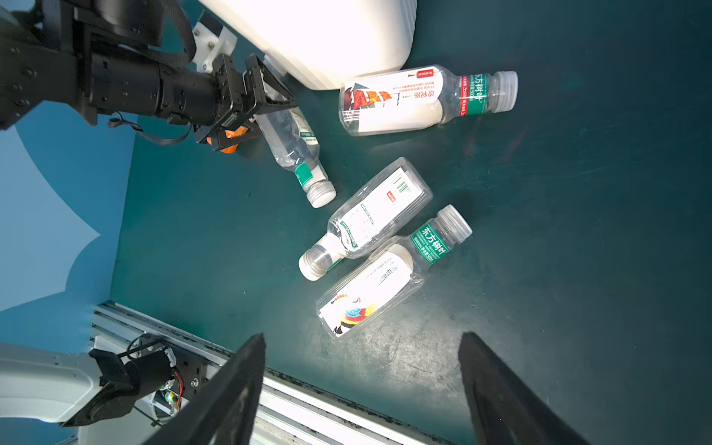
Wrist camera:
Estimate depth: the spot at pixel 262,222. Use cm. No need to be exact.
44 centimetres
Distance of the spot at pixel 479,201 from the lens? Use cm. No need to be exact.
31 centimetres
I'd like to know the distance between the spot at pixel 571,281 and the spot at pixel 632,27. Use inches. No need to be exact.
10 inches
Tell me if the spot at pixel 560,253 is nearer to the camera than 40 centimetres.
yes
